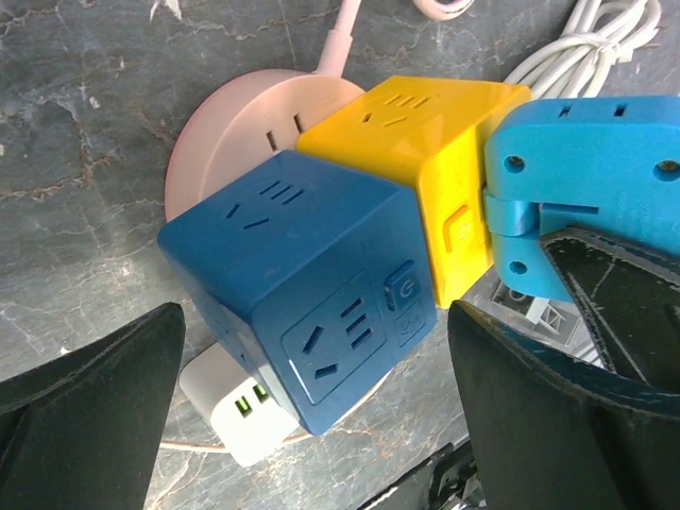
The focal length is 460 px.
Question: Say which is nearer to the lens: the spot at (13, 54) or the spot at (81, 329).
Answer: the spot at (13, 54)

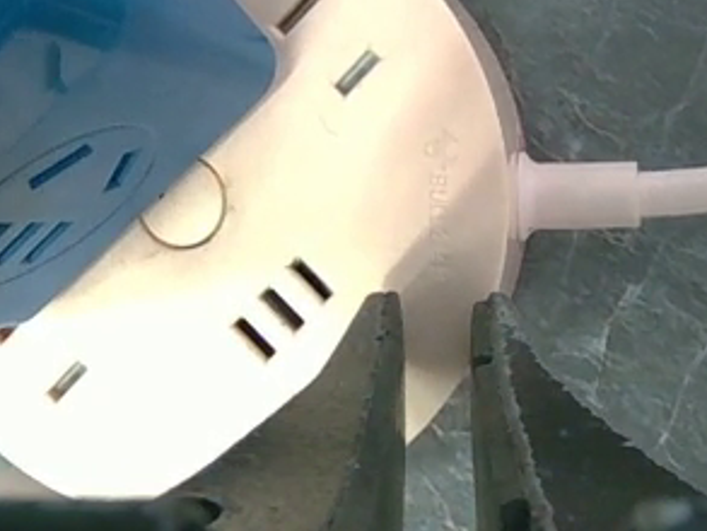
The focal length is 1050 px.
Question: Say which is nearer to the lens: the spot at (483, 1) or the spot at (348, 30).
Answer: the spot at (348, 30)

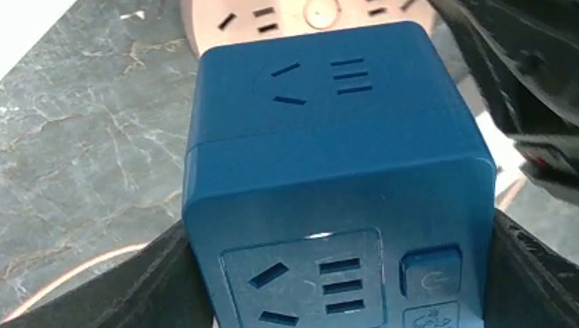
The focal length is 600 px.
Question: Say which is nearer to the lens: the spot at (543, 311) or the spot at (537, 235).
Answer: the spot at (543, 311)

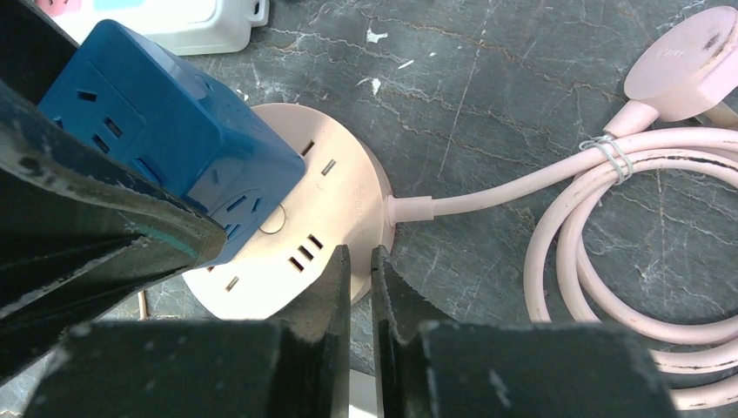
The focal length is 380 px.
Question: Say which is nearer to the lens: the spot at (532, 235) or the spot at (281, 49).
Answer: the spot at (532, 235)

